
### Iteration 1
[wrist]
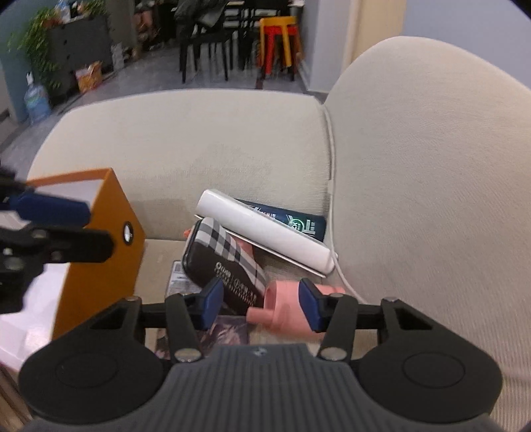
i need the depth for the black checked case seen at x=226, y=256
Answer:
22.8 cm
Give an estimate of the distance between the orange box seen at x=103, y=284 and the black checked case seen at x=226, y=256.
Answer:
13.0 cm
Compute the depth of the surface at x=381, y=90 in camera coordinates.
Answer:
26.3 cm
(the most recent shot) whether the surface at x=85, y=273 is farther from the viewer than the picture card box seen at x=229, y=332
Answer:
No

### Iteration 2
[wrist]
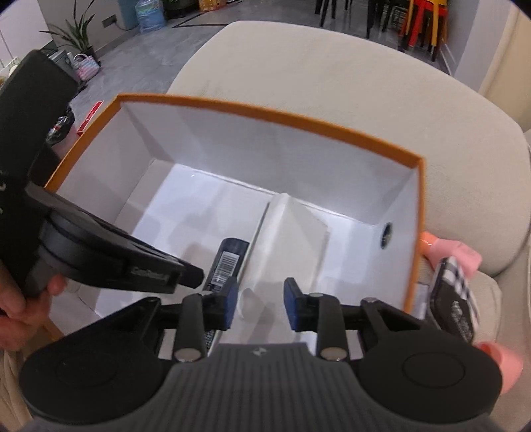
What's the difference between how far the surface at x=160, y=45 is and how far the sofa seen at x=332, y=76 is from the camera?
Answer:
135.7 cm
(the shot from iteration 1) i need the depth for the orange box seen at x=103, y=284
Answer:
20.4 cm
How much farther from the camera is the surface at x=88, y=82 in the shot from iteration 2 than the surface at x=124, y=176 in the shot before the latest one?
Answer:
110.9 cm

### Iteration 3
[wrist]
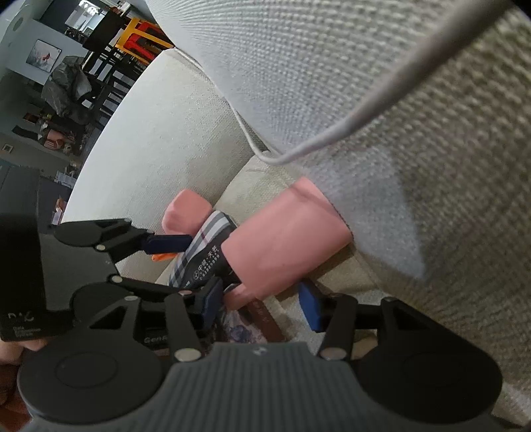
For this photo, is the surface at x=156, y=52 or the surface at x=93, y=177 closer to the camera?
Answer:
The surface at x=93, y=177
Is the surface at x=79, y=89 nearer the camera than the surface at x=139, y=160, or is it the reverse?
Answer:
The surface at x=139, y=160
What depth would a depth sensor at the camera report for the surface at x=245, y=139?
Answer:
27.6 cm

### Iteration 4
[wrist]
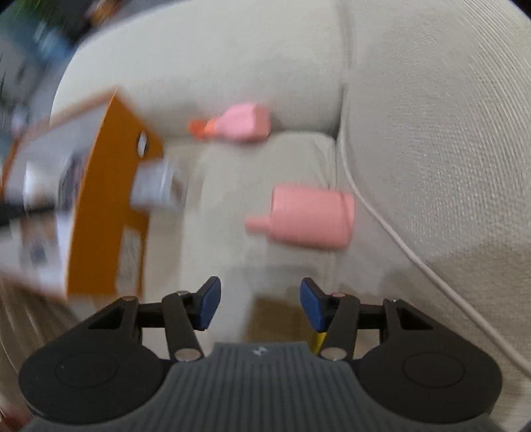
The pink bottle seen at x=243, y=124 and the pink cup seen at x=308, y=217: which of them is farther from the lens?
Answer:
The pink bottle
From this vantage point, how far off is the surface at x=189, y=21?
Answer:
28.8 cm
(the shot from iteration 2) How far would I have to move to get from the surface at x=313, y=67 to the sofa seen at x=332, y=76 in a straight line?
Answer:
3.0 cm
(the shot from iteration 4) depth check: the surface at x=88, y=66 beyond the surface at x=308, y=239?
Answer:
Yes
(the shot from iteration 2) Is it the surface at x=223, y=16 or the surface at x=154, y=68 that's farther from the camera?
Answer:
The surface at x=223, y=16
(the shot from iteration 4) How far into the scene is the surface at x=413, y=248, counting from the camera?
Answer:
12.5 cm
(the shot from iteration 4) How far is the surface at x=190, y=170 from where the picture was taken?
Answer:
30.1 cm
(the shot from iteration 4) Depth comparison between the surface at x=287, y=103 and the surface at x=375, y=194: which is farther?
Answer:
The surface at x=287, y=103
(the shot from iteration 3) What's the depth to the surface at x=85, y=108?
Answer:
153.5 cm
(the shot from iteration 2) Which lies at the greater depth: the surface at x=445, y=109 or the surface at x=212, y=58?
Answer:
The surface at x=212, y=58
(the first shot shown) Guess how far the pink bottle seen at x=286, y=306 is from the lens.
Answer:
21.7 cm
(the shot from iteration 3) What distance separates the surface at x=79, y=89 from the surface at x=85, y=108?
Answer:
20.2 cm
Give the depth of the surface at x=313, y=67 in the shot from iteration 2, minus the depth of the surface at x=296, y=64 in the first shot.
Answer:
-178.1 cm
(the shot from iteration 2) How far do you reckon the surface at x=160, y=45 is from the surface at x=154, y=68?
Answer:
56.2 cm
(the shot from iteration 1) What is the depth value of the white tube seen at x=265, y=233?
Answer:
26.6 cm
